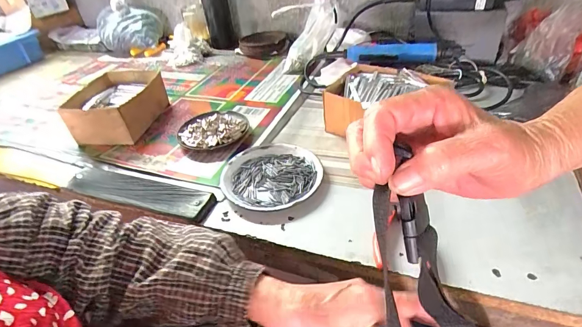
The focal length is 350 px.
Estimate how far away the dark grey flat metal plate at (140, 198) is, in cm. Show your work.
Edges: (72, 177), (209, 208)
True span across the line of sight ≈ 19.3 cm
Apparent span = √((209 - 72)² + (208 - 177)²) = 140 px
Distance = focal length × true span / apparent span = 350 × 19.3 / 140 = 48.2 cm
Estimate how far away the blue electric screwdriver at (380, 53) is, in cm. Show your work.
Edges: (321, 54), (463, 54)
True span across the line of sight ≈ 27.4 cm
Apparent span = 463 - 321 = 142 px
Distance = focal length × true span / apparent span = 350 × 27.4 / 142 = 67.5 cm
